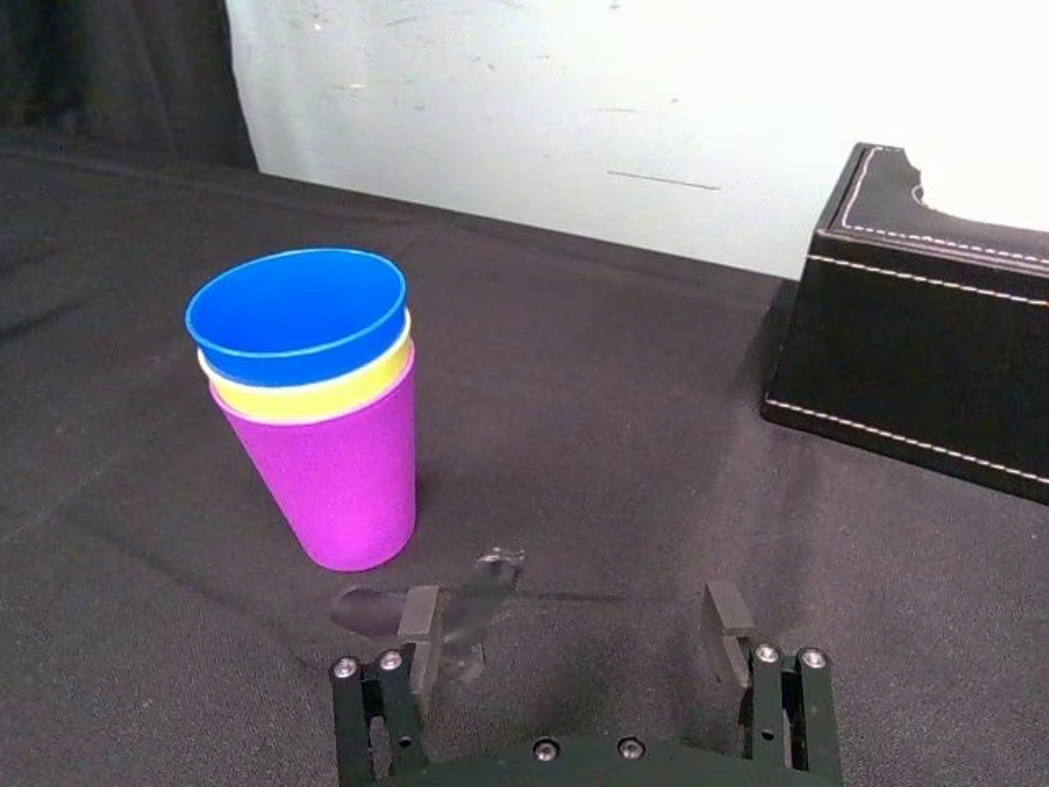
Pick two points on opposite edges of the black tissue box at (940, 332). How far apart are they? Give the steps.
Physical size ≈ 10.0 cm
Edge pixels: (903, 458), (974, 221)
Size in pixels = sqrt((974 - 903)^2 + (458 - 221)^2) = 247 px
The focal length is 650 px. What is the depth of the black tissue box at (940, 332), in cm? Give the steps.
Depth = focal length * physical size / size in pixels = 650 * 10.0 / 247 = 26.3 cm
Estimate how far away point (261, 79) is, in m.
0.86
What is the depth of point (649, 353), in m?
0.35
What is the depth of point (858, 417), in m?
0.28
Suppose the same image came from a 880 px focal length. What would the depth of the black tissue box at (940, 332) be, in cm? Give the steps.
Depth = focal length * physical size / size in pixels = 880 * 10.0 / 247 = 35.6 cm
